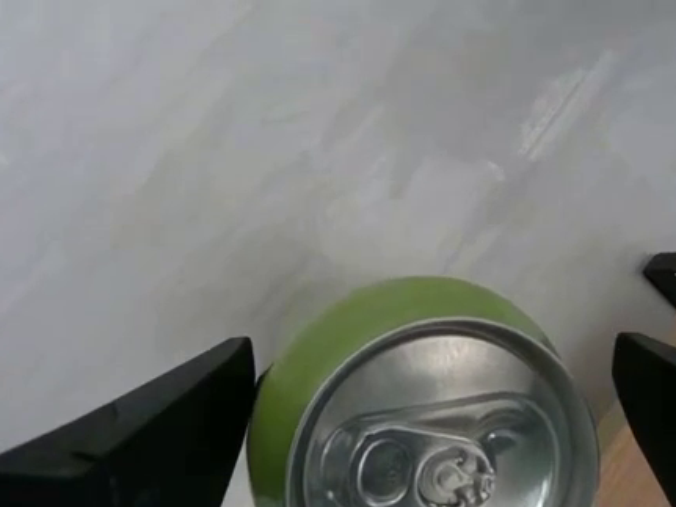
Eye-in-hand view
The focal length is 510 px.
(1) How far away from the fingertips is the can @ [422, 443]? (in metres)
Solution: 0.025
